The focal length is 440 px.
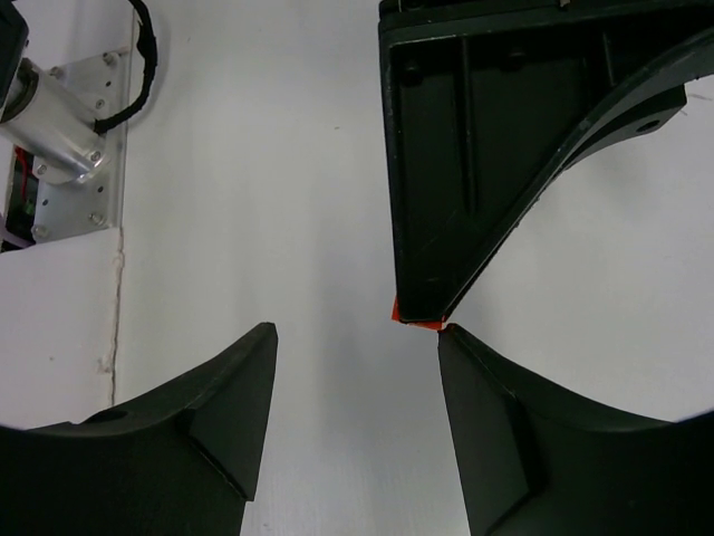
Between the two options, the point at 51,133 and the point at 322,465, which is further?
the point at 51,133

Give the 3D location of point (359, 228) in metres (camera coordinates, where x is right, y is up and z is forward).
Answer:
(-0.004, 0.035, 0.344)

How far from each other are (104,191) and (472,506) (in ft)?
1.353

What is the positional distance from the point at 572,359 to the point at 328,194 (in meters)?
0.217

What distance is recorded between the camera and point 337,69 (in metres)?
0.392

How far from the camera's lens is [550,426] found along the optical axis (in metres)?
0.067

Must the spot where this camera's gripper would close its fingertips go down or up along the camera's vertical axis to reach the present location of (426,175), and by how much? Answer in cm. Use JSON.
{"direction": "up", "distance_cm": 5.0}

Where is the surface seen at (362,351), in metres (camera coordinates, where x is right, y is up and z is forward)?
(-0.002, -0.056, 0.316)

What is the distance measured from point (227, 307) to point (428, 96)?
26.6cm

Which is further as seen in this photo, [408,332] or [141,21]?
[141,21]

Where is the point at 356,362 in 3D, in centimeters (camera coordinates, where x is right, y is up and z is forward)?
(-0.6, -6.3, 31.4)

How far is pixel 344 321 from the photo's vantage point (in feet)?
1.066

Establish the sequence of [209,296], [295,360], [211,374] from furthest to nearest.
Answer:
[209,296], [295,360], [211,374]

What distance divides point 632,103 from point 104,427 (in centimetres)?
14.8

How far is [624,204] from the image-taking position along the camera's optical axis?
306mm

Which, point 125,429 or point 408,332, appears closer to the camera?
point 125,429

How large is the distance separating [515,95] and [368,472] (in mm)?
251

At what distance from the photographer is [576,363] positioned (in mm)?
284

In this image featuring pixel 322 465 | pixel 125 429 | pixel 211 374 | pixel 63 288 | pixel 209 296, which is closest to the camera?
pixel 125 429

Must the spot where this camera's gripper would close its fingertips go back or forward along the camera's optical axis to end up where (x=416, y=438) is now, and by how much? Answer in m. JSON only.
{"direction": "forward", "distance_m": 0.142}

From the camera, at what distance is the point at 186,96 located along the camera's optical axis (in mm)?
420

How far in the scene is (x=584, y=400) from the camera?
0.085 m

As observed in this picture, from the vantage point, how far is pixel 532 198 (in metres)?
0.123

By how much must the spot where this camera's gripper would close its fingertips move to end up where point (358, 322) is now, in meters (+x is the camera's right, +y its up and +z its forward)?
(-0.002, -0.014, 0.173)

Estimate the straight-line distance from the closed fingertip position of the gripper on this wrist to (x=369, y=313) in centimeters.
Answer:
17.4

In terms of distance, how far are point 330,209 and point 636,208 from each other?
0.223 metres

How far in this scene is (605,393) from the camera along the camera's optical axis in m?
0.276
